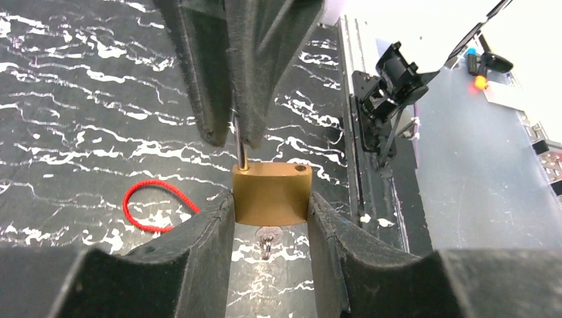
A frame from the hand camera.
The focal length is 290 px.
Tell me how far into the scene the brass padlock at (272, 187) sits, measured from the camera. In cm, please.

13cm, roughly.

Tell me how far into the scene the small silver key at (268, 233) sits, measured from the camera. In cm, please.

15cm, roughly.

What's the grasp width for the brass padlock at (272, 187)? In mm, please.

The brass padlock at (272, 187): about 36mm.

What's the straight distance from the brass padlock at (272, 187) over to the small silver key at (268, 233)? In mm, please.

32mm

